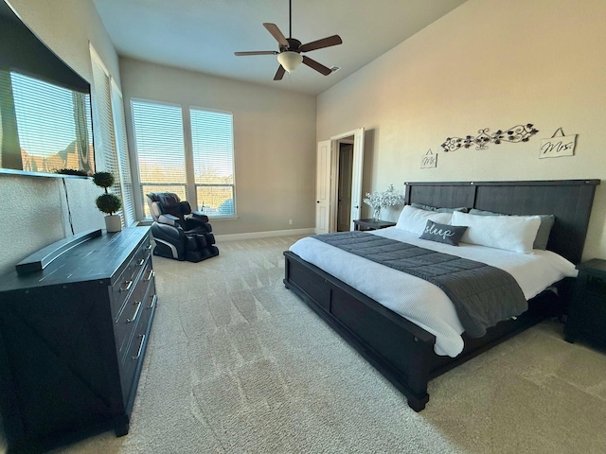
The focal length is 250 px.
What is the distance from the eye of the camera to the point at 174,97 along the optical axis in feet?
15.2

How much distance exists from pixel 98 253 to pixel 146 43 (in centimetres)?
389

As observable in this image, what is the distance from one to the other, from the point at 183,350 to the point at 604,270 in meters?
3.32

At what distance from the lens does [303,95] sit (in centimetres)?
579

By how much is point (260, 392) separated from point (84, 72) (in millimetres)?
3383

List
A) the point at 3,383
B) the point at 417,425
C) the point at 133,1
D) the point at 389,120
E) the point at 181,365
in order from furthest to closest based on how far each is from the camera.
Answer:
the point at 389,120 > the point at 133,1 > the point at 181,365 > the point at 417,425 > the point at 3,383

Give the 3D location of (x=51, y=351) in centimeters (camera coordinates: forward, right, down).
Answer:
(112, -114, 57)

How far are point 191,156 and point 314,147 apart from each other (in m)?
2.84

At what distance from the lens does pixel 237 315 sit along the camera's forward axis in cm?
244

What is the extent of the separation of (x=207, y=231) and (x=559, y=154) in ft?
15.3

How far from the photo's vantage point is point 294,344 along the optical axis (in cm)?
201

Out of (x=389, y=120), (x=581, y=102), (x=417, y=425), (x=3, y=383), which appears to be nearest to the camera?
(x=3, y=383)

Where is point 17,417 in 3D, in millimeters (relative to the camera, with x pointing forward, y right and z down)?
(1123, -1301, 869)

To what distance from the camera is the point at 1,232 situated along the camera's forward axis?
119 centimetres

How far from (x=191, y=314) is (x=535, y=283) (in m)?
3.06

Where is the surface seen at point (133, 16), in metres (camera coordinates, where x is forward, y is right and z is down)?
(3.15, -2.16, -2.69)

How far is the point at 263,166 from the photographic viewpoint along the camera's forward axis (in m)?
5.61

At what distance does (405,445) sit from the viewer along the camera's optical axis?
1.24 meters

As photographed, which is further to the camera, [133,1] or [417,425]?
[133,1]

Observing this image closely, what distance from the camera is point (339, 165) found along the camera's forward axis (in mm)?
6000

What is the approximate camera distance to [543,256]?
85.8 inches

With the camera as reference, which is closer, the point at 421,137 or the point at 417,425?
the point at 417,425

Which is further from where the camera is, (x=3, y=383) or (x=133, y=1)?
(x=133, y=1)
